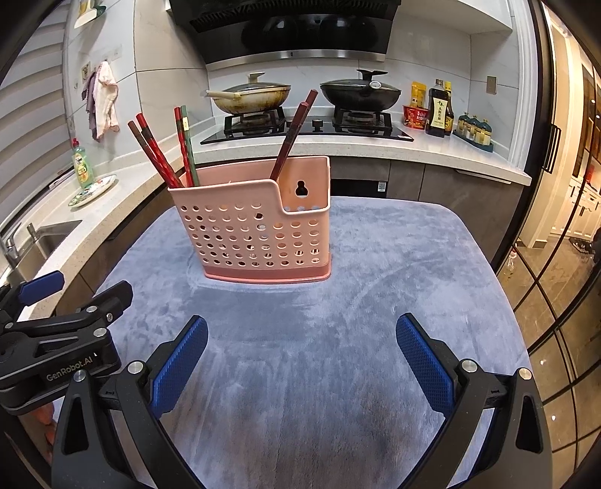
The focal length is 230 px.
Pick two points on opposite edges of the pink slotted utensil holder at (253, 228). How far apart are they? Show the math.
Actual size ≈ 15.9 cm
Edges: (248, 161), (255, 283)
Size in pixels = √((255 - 248)² + (283 - 161)²) = 122 px
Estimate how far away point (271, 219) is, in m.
0.245
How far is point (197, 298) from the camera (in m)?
0.292
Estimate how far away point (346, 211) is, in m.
0.431
